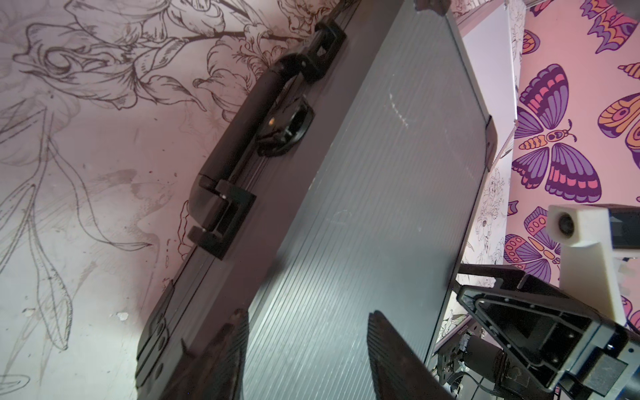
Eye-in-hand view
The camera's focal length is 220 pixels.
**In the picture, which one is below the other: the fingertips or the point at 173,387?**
the point at 173,387

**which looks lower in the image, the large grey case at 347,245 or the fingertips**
the fingertips

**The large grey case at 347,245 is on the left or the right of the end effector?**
right

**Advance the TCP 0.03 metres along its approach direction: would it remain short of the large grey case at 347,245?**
yep

